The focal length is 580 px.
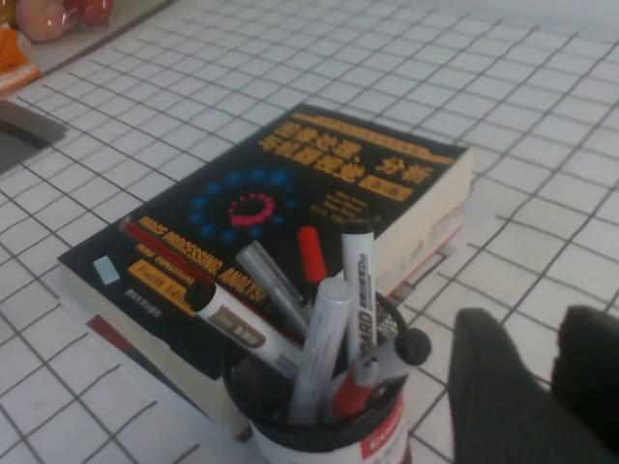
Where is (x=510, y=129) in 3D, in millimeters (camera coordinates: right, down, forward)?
(201, -106, 568)

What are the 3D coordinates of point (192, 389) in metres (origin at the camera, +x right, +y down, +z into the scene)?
(-0.066, 0.091, 0.355)

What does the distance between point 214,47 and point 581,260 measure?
604 mm

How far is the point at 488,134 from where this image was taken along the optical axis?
0.566 m

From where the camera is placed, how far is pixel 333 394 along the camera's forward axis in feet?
0.846

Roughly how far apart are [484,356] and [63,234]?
0.534 m

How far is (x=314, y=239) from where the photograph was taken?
28.2 cm

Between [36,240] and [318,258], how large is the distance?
0.380 metres

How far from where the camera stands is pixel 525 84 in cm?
62.2

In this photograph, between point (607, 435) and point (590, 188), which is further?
point (590, 188)

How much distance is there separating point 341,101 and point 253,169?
224mm

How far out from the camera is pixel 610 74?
610 millimetres

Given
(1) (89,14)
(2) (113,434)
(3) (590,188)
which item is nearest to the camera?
(2) (113,434)

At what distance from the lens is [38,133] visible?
0.730m

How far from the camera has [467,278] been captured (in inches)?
17.04

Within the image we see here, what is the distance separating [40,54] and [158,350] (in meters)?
0.769

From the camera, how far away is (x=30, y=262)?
1.760ft

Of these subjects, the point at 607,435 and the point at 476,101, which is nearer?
the point at 607,435

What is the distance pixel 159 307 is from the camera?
37.8 cm

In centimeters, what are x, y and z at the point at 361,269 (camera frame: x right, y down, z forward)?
(2.9, 1.5, 28.3)

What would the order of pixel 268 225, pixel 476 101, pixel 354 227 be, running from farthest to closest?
pixel 476 101 → pixel 268 225 → pixel 354 227

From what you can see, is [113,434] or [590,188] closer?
[113,434]

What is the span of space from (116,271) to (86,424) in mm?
104
